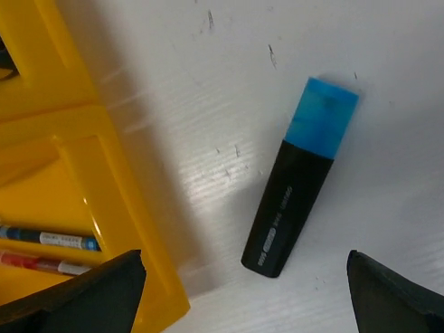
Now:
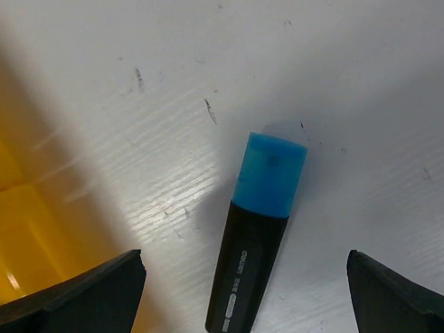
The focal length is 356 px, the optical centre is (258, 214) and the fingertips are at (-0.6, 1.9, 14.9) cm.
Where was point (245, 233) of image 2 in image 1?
[293, 169]
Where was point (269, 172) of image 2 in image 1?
[323, 113]
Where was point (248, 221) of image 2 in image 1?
[297, 158]
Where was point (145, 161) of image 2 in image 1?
[205, 99]
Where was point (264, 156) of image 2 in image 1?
[320, 98]
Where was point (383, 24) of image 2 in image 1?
out of view
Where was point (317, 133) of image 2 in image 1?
[369, 85]
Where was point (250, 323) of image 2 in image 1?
[284, 259]
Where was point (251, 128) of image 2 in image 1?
[310, 74]
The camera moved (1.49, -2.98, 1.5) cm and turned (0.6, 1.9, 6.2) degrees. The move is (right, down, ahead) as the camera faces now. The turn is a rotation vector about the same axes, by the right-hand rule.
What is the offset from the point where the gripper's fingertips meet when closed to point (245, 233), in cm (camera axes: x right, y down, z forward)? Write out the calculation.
Match in image 1: (293, 169)
Lens distortion: small
Corrected for the turn = (293, 169) rotated by (-0.6, -1.9, -6.2) degrees = (276, 170)
Parallax in y = 170 - 233 = -63 px
Pixels from centre = 170 - 214 = -44 px
Depth = (focal length * move down - pixels from centre * move ahead) / parallax = (356 * (-2.98) - (-44) * 1.5) / (-63) = (-1060.88 - (-66)) / (-63) = -994.88 / (-63) = 15.8 cm
Right of the camera = (x - centre x) * depth / focal length = (245 - 258) * 15.8 / 356 = -0.6 cm
Down from the camera = (y - centre y) * depth / focal length = (233 - 214) * 15.8 / 356 = 0.8 cm
Offset = (right, down, depth) - fingertips = (-0.6, 0.8, 15.8) - (-0.6, 1.9, 14.9) = (0.0, -1.1, 0.9) cm
Would closing now pinch that exact spot? maybe
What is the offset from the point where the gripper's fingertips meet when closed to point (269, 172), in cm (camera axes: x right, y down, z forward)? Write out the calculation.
Match in image 1: (323, 113)
Lens distortion: small
Corrected for the turn = (323, 113) rotated by (-0.6, -1.9, -6.2) degrees = (300, 112)
Parallax in y = 112 - 172 = -60 px
Pixels from centre = 112 - 214 = -102 px
Depth = (focal length * move down - pixels from centre * move ahead) / parallax = (356 * (-2.98) - (-102) * 1.5) / (-60) = (-1060.88 - (-153)) / (-60) = -907.88 / (-60) = 15.1 cm
Right of the camera = (x - centre x) * depth / focal length = (269 - 258) * 15.1 / 356 = 0.5 cm
Down from the camera = (y - centre y) * depth / focal length = (172 - 214) * 15.1 / 356 = -1.8 cm
Offset = (right, down, depth) - fingertips = (0.5, -1.8, 15.1) - (-0.6, 1.9, 14.9) = (1.1, -3.7, 0.2) cm
Would closing now pinch that exact spot? no
